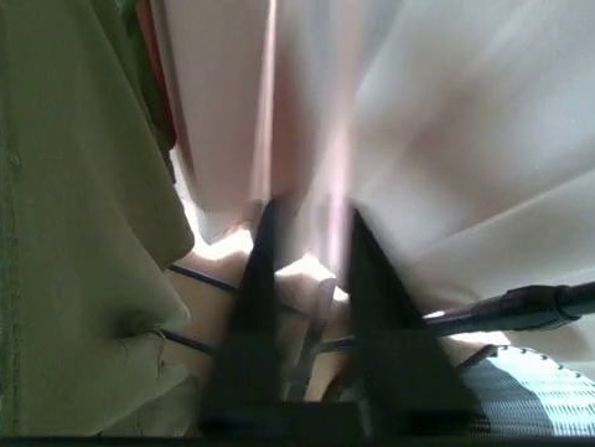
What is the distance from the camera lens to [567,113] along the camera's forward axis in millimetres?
417

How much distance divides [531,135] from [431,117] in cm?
10.8

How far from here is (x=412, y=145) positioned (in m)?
0.541

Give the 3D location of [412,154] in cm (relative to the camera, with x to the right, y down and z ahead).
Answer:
(15.5, -9.4, 55.7)

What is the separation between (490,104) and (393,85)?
104 mm

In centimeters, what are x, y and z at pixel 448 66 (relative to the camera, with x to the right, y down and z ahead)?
(15.2, -15.9, 41.5)

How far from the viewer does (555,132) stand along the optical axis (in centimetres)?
44.1

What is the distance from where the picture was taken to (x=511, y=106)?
1.419 feet

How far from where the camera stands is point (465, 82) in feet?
1.398

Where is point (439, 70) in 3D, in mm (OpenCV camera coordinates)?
(145, -158, 421)

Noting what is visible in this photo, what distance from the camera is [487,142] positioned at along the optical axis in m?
0.489

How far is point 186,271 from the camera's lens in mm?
1020

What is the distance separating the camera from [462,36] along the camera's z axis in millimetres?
379

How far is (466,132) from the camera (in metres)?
0.487
